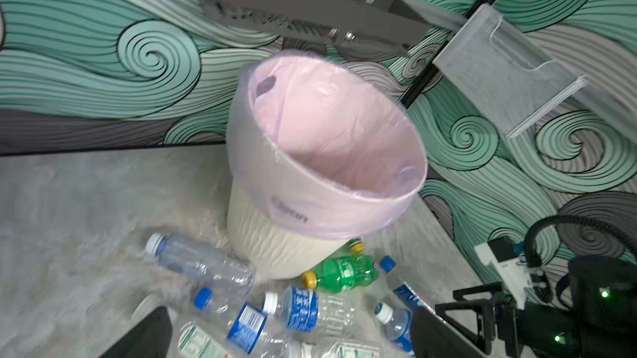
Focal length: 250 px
To narrow the gripper's gap from the pink bag at column 324, row 207, is a move to the left or to the right needed?

Right.

Sideways direction to move the gripper toward the bin at column 267, row 249?

Left.

So if the arm pushes the gripper 70 mm forward, do the fingertips end up past the pink bag at column 324, row 207 or not? True or false?

False.

If we drive the gripper forward 100 mm, do the fingertips go past the point where they'd be even with the bin at column 267, row 249? True or false?

False.

